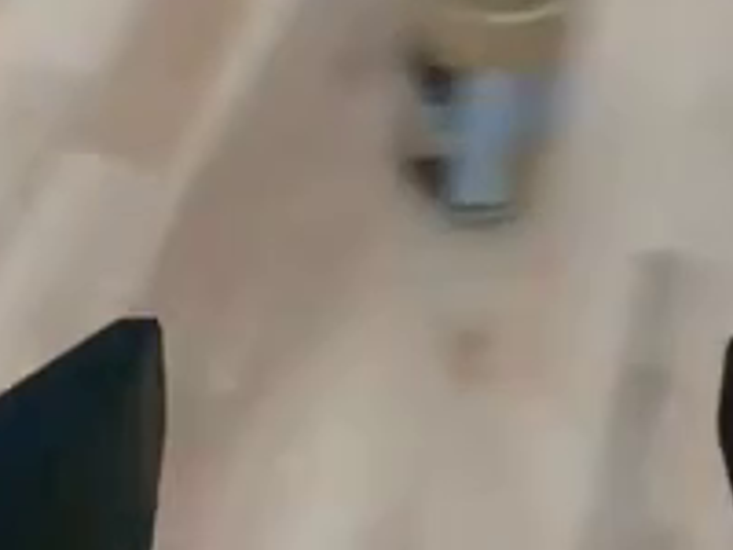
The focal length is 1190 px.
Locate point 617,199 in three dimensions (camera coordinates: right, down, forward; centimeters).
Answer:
(9.3, -2.9, 44.6)

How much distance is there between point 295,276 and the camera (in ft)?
1.401

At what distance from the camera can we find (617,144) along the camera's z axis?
0.460 m

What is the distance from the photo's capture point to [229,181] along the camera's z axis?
0.449 meters

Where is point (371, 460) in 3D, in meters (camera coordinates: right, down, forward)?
(0.001, 0.059, 0.392)

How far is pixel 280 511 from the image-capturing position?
38.3 centimetres

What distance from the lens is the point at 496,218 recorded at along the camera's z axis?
1.434 ft

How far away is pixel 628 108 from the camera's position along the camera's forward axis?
46.8cm

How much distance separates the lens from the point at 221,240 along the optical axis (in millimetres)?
435

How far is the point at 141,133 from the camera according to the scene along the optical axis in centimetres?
46.0

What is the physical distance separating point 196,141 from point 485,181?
119 mm

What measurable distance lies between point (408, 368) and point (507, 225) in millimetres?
69

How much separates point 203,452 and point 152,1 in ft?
0.673

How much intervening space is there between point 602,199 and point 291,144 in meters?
0.120

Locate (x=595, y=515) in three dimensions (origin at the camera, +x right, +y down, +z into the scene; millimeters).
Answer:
(72, 75, 384)

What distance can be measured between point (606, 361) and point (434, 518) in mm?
82

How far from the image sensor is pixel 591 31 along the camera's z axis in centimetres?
48.9
